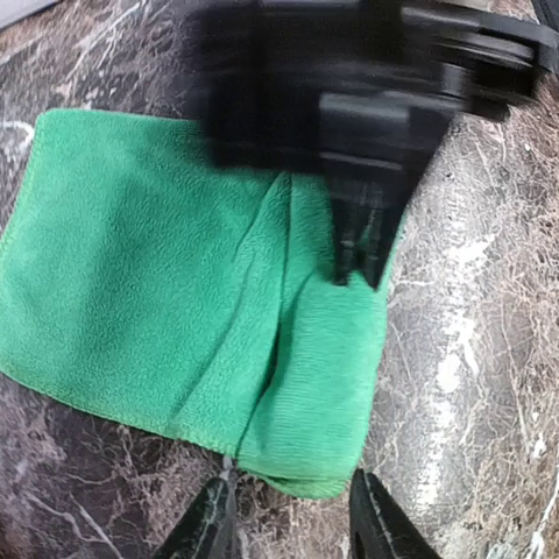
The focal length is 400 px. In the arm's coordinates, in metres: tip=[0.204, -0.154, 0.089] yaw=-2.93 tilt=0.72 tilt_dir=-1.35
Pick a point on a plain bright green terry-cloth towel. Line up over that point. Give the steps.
Plain bright green terry-cloth towel: pixel (154, 304)
Going straight down, the gripper lands at: (293, 470)
Offset right in the picture ~ -0.062 m
Offset up in the picture ~ 0.068 m
Picture right, in the arm's axes = (cos(yaw), sin(yaw)) = (cos(-2.93), sin(-2.93)) = (-0.978, -0.210)
Picture up, in the arm's axes = (-sin(yaw), cos(yaw)) = (0.210, -0.978)
Move = offset right * picture right + offset up * picture up = -0.062 * (-0.978, -0.210) + 0.068 * (0.210, -0.978) = (0.075, -0.053) m
Goal = tip + move = (0.204, -0.154) + (0.075, -0.053) = (0.279, -0.207) m
Distance to move = sqrt(0.075**2 + (-0.053)**2) = 0.092 m
Lined up to begin with (within 0.02 m)? 0.092 >= 0.02, so no
